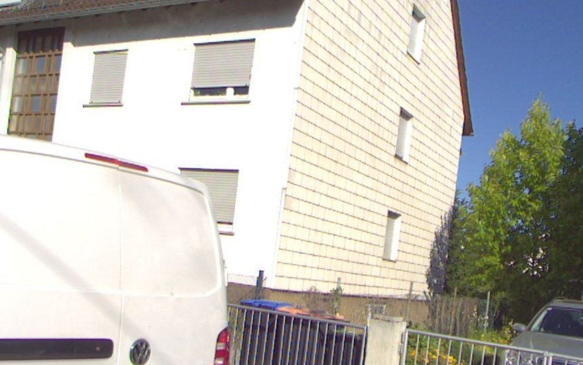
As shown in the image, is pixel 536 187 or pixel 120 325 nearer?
pixel 120 325

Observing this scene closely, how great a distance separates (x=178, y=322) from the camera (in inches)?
133

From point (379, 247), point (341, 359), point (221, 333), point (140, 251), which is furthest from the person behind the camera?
point (379, 247)

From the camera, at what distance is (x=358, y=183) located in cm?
1651

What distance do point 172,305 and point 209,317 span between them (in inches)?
12.9

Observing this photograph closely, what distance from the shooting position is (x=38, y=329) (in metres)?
2.77

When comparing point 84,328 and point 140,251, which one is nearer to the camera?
point 84,328

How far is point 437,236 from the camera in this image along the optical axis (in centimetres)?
2185

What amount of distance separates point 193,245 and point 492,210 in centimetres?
1609

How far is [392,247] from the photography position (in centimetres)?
1905

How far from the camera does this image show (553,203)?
62.4 feet

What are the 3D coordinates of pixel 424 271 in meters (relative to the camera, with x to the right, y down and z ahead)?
(4.23, 2.74, 20.98)

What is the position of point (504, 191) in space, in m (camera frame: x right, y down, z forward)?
(5.91, 0.28, 18.63)

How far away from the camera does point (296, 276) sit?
14100 mm

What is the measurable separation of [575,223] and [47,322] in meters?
18.1

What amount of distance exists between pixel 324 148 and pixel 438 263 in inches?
351

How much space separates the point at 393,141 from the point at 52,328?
1594cm

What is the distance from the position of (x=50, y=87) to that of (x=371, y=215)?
9109mm

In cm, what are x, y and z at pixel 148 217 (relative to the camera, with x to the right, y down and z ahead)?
(-72, 17, 335)

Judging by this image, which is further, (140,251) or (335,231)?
(335,231)

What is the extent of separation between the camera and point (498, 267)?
17568 millimetres

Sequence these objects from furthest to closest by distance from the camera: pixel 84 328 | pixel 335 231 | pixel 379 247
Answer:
pixel 379 247, pixel 335 231, pixel 84 328

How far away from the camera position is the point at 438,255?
22.2 metres
